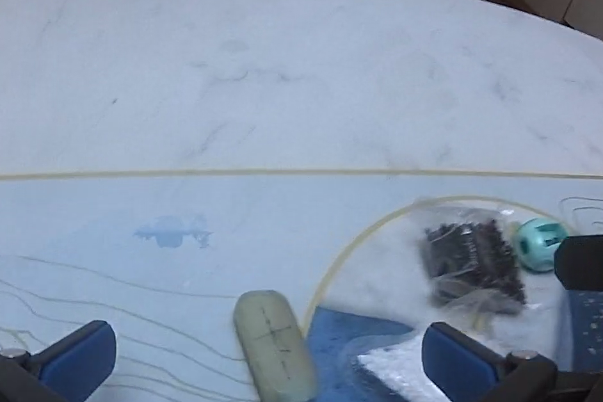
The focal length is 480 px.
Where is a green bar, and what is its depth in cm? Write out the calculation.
Pixel: (276, 361)
Endpoints: (246, 361), (305, 340)
Apparent size = √((305 − 246)² + (361 − 340)²) = 63 px
True size ≈ 2.5 cm
Depth = focal length × true size / apparent size = 480 × 2.5 / 63 = 19.0 cm
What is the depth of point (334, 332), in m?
0.20
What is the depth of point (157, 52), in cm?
31.9
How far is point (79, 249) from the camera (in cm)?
21.0
